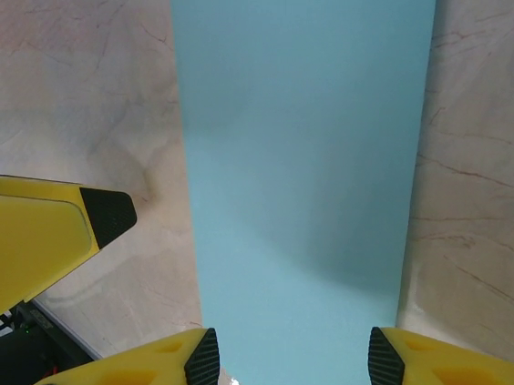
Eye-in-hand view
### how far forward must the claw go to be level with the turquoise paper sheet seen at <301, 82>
Moving straight along its axis, the tool tip reaches the level of the turquoise paper sheet seen at <301, 82> after 4.1 centimetres.

